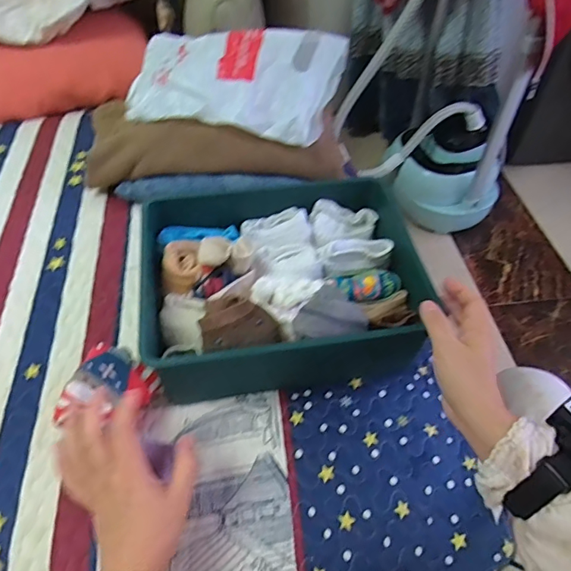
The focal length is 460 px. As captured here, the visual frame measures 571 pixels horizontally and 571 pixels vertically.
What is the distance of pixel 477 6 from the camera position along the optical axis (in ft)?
3.57

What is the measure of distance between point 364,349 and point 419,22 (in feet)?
3.41

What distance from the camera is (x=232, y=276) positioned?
53.3cm

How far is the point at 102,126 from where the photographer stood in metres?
0.81

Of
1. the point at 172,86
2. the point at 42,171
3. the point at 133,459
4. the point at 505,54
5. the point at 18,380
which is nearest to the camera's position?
the point at 133,459

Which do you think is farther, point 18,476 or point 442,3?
point 442,3

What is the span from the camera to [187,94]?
65.3 cm

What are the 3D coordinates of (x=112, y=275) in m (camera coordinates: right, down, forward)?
(-0.234, -0.014, 0.623)

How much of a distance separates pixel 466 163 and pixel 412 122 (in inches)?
12.52

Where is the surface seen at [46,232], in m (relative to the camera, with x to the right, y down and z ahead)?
(-0.352, -0.079, 0.681)

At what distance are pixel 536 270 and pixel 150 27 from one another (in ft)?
3.90

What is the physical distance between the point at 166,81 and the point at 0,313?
0.38 meters

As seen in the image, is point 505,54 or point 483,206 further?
point 483,206

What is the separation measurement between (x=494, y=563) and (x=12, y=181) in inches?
33.40

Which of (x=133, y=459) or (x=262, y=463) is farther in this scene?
(x=262, y=463)

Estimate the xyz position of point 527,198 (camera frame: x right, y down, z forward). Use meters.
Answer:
(1.081, -0.386, 2.057)

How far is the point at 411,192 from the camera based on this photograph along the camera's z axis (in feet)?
4.22

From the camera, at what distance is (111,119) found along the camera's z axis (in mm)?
796

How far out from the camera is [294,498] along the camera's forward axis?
0.46 metres

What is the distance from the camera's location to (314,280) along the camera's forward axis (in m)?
0.53

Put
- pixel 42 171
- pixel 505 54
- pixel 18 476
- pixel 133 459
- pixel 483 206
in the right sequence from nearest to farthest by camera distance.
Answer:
pixel 133 459 → pixel 18 476 → pixel 42 171 → pixel 505 54 → pixel 483 206

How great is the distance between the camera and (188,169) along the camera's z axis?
69.4 centimetres

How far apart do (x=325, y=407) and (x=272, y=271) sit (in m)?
0.17
